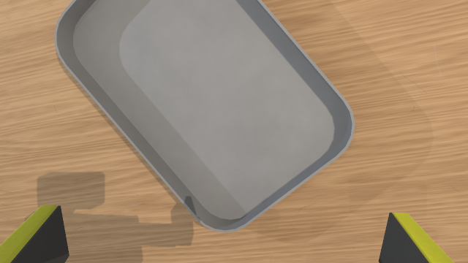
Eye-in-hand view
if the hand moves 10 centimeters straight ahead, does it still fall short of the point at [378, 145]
yes
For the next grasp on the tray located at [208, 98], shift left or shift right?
left
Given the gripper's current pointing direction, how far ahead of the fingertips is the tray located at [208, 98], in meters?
0.270 meters
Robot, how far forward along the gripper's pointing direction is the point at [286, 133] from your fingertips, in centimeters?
24.8 centimeters
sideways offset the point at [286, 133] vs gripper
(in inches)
2.3 inches to the right
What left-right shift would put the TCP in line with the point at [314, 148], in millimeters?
87 millimeters to the right
